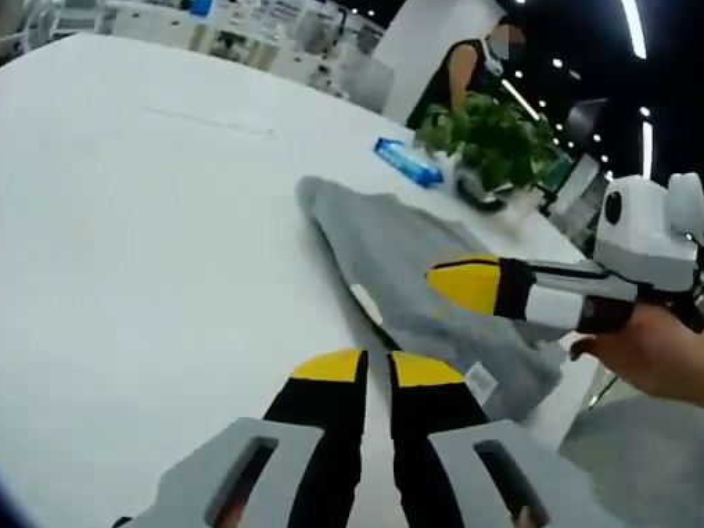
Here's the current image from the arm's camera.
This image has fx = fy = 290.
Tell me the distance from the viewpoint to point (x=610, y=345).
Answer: about 0.153 metres
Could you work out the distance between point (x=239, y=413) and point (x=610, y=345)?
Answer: about 0.258 metres
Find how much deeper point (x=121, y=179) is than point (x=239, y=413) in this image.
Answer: about 0.066 metres
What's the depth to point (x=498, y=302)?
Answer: about 0.152 metres
